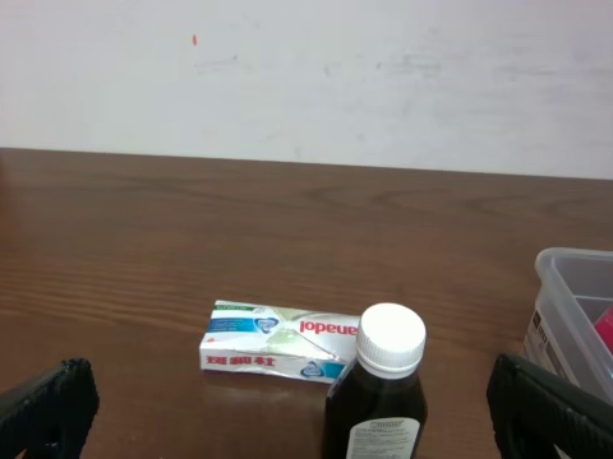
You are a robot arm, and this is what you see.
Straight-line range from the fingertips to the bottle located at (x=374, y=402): 11.5 cm.
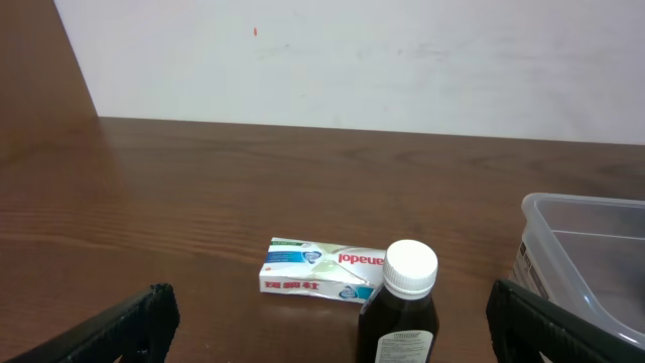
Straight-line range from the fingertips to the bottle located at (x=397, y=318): 11.6 cm.
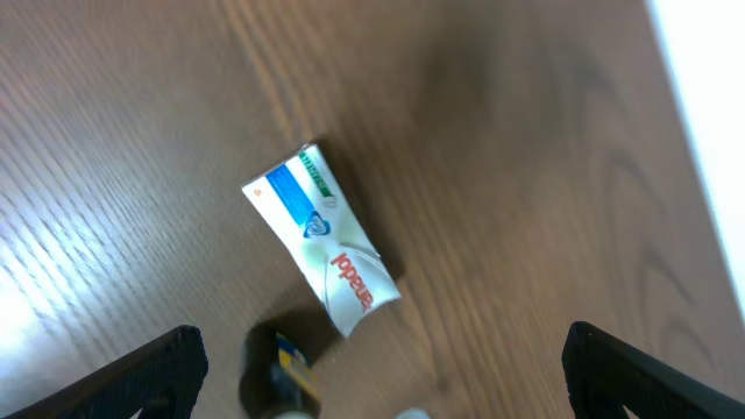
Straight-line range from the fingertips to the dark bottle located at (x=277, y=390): 12.7 cm.
